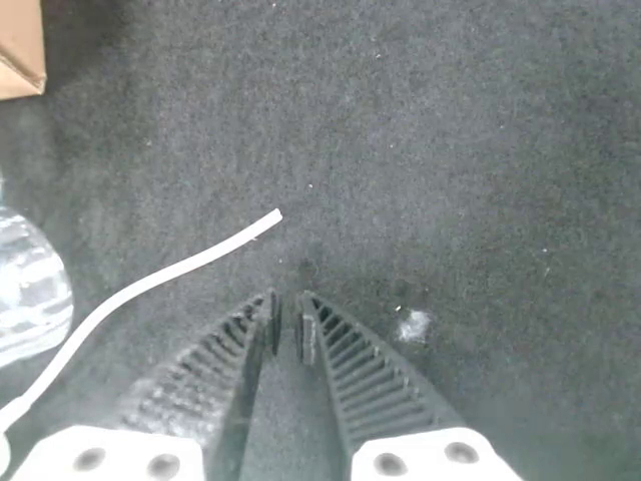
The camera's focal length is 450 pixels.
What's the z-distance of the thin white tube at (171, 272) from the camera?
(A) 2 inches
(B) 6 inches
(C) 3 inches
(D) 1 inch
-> (B) 6 inches
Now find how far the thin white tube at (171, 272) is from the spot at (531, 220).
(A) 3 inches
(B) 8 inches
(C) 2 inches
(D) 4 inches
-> (D) 4 inches
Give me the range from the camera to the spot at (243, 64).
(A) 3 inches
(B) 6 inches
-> (B) 6 inches
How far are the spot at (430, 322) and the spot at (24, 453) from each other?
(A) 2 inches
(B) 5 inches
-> (B) 5 inches
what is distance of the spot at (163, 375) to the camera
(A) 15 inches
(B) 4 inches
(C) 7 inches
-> (B) 4 inches
